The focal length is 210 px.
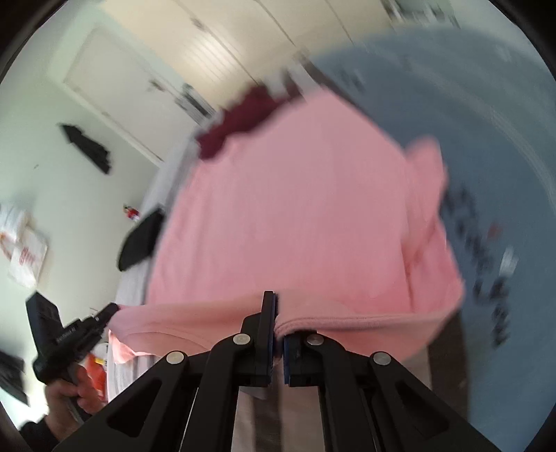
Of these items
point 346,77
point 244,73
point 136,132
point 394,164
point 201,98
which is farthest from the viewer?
point 136,132

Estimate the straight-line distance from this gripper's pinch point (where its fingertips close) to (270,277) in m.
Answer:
0.173

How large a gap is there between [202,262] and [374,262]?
1.000 ft

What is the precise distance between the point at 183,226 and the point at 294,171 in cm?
30.6

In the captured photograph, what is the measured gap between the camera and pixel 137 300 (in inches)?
20.09

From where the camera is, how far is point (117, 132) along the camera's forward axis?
1.747 meters

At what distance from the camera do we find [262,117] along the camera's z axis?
52.2cm

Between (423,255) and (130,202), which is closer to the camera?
(423,255)

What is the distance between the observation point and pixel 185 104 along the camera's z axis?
139.0 centimetres

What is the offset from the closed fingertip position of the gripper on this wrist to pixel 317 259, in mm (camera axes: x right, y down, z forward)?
(48, -14, 146)

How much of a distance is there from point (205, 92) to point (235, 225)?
1.437 metres

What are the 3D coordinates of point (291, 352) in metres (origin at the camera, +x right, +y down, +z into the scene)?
(0.005, 0.045, 0.079)

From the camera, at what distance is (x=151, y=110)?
1.667 metres

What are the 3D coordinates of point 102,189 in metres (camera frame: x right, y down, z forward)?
(-1.810, -0.536, 1.596)

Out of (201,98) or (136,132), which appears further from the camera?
(136,132)

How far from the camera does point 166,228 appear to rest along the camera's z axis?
561mm

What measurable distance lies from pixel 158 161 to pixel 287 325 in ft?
9.243

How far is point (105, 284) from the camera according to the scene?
1.499m

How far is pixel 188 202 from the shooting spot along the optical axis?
21.49 inches

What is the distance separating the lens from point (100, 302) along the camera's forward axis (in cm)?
140.7

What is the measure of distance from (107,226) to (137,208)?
0.438 meters

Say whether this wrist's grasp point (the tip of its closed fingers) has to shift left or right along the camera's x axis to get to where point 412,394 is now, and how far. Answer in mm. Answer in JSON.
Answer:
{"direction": "right", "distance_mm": 46}

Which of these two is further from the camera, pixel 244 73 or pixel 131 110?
pixel 131 110

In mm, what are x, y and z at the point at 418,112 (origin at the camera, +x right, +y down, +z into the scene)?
(251, -233, 272)

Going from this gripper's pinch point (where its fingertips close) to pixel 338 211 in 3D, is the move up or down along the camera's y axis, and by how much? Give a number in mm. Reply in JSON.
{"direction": "up", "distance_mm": 79}

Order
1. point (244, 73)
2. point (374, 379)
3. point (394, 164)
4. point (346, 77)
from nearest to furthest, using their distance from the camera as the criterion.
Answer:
1. point (374, 379)
2. point (394, 164)
3. point (346, 77)
4. point (244, 73)

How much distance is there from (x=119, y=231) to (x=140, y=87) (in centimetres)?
151.4
